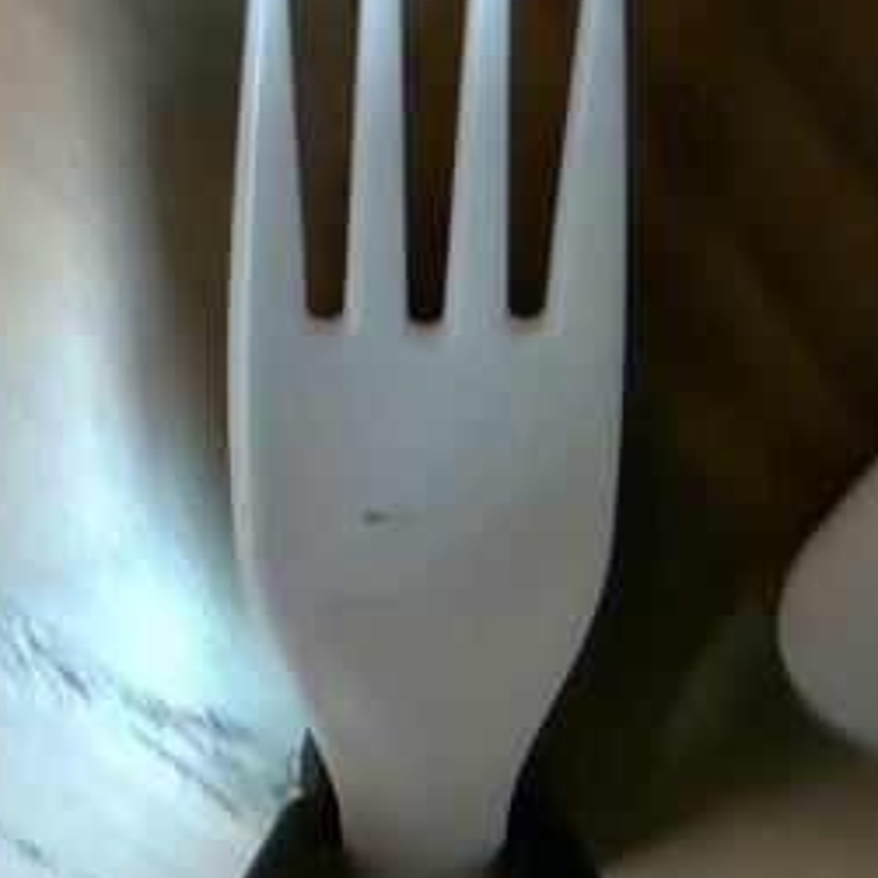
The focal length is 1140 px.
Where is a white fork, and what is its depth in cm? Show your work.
Pixel: (418, 432)
Edge pixels: (236, 507), (613, 507)
Size in pixels = 613 - 236 = 377 px
Actual size ≈ 2.5 cm
Distance from the camera = focal length × actual size / size in pixels = 1140 × 2.5 / 377 = 7.6 cm
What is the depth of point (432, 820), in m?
0.084
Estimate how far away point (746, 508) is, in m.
0.079
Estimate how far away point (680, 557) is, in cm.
8.2
